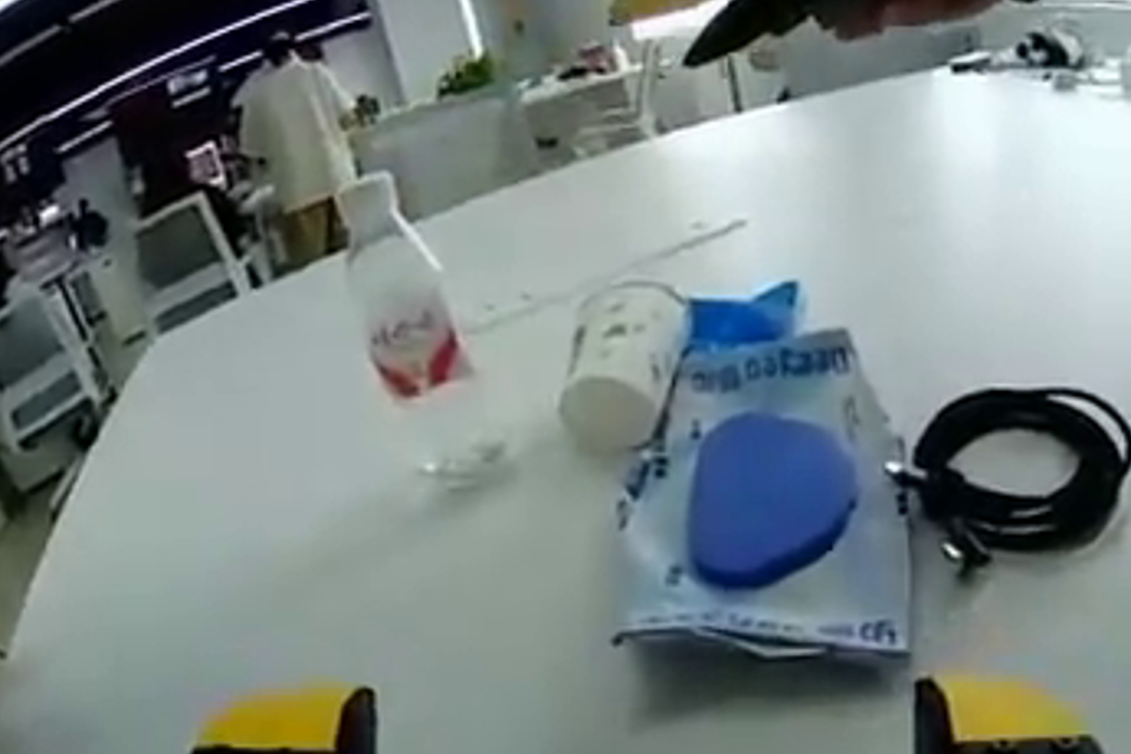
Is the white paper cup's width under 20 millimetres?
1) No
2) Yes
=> 1)
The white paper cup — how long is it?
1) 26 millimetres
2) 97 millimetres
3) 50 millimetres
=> 2)
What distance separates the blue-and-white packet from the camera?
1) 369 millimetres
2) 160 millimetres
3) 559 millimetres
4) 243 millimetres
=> 4)
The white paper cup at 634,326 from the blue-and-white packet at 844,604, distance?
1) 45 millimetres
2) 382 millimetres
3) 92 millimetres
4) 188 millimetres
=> 4)
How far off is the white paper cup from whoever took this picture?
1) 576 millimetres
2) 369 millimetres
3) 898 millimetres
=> 2)
